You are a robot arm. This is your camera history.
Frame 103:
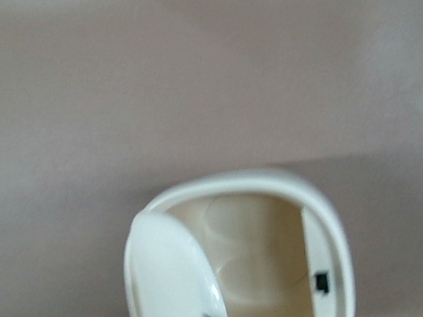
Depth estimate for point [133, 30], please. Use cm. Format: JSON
{"result_cm": 38.1}
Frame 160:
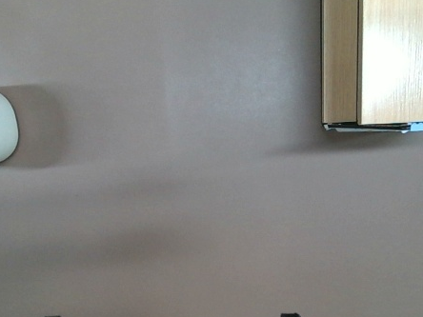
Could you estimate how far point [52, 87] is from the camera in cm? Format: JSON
{"result_cm": 60.5}
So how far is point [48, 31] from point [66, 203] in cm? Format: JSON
{"result_cm": 28.4}
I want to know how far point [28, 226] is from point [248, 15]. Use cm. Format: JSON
{"result_cm": 51.4}
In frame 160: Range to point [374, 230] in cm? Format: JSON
{"result_cm": 63.7}
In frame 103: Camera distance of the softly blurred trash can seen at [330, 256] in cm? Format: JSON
{"result_cm": 22.4}
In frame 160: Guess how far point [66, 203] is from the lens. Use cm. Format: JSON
{"result_cm": 62.4}
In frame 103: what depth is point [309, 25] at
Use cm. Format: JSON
{"result_cm": 34.8}
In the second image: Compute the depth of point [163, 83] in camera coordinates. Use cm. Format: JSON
{"result_cm": 60.8}
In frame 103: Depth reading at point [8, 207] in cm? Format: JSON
{"result_cm": 41.9}
